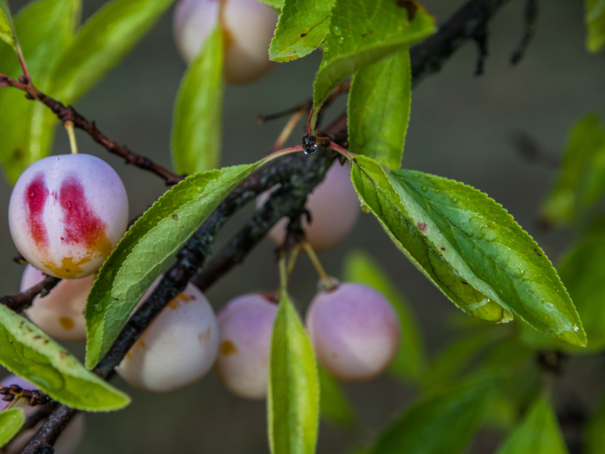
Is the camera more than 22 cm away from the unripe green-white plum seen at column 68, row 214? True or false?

False.

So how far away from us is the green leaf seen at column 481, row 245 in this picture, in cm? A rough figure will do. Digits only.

15

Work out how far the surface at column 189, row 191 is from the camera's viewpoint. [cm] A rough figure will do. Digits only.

16

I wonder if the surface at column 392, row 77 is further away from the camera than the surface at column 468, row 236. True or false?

True.

